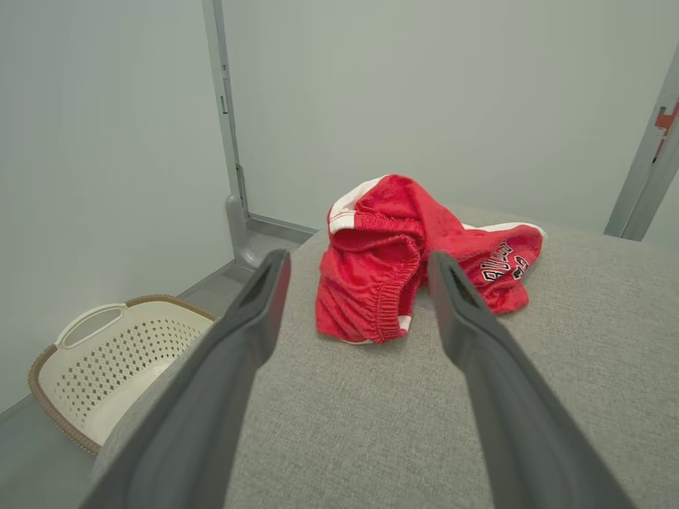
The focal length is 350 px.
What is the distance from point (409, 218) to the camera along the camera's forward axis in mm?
304

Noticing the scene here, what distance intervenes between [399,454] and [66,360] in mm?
597

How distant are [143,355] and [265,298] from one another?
714 millimetres

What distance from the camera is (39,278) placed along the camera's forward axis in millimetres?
521

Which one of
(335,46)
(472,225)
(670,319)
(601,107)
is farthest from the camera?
(335,46)

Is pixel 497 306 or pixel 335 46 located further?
pixel 335 46

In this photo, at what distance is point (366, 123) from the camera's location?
0.833m

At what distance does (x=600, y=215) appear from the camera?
699mm

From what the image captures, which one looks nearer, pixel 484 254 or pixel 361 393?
pixel 361 393

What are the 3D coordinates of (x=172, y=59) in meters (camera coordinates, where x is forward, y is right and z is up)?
(0.602, -0.294, 0.345)

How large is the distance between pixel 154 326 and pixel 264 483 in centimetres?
56.0

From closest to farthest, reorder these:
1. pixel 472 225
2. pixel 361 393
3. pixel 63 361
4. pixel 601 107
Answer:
pixel 361 393, pixel 472 225, pixel 63 361, pixel 601 107

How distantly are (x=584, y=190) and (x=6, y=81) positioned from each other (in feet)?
3.189

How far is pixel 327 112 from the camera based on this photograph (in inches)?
34.00

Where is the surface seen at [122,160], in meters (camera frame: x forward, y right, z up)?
(0.579, -0.362, 0.158)

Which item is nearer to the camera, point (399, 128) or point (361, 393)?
point (361, 393)

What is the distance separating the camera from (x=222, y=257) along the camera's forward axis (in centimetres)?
86.0

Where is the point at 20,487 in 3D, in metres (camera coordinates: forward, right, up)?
(0.509, -0.476, -0.349)

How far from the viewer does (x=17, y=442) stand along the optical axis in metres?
0.561

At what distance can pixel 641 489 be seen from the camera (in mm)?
186

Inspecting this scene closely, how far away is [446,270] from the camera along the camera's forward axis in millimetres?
94

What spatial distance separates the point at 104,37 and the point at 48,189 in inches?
9.44

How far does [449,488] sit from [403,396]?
0.196 feet
